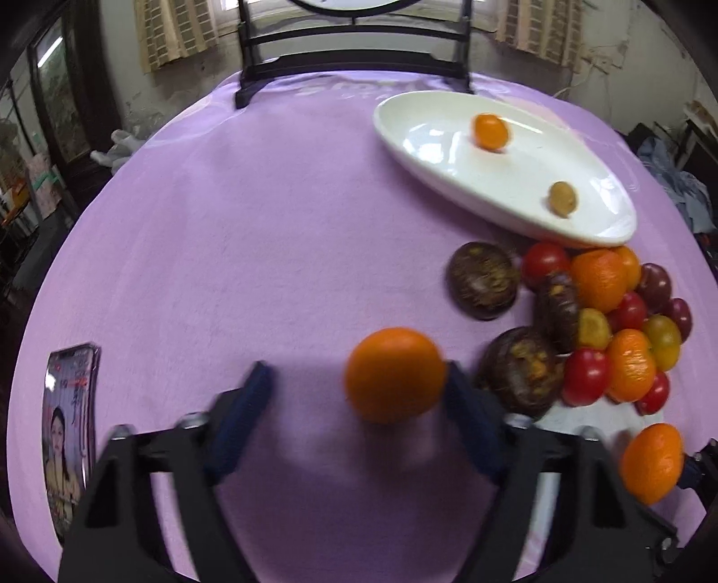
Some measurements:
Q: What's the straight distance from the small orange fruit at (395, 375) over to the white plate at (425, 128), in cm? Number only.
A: 24.5
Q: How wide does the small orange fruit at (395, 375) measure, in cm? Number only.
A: 3.6
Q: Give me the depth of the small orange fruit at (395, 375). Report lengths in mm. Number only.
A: 89
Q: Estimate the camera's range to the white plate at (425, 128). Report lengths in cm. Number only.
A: 23.1
